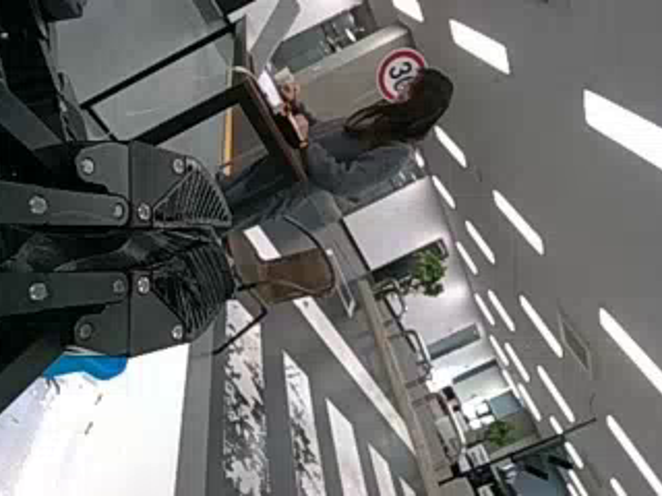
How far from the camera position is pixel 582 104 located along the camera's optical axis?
3.149 metres

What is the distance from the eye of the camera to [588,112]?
305.9 centimetres

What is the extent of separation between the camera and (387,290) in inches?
349.12

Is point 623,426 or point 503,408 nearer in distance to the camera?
point 623,426

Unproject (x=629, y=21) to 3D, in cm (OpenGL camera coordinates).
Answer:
(164.0, 124.9, -230.0)

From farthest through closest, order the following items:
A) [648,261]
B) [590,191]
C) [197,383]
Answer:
[590,191], [648,261], [197,383]

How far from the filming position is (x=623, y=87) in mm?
2587

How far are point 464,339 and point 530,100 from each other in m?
5.668

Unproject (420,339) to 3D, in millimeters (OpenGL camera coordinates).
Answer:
(1754, -1787, -8604)

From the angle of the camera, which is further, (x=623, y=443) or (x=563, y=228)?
(x=623, y=443)

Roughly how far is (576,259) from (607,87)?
2196 mm

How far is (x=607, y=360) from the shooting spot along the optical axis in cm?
487.3

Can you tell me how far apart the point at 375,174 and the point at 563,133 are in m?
2.734

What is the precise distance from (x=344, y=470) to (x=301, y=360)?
0.903 meters

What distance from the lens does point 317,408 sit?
352.9cm

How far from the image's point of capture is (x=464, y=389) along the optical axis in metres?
8.523

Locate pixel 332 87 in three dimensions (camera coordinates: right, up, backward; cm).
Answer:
(2.4, 220.4, -617.4)

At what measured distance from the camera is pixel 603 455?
656.2 cm

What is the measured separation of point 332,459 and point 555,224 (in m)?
3.283

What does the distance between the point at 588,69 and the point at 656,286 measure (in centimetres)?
170.3

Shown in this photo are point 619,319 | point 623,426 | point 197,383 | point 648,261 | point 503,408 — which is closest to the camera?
point 197,383

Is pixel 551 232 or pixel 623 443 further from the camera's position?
pixel 623 443

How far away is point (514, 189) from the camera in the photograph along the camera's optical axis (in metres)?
5.372
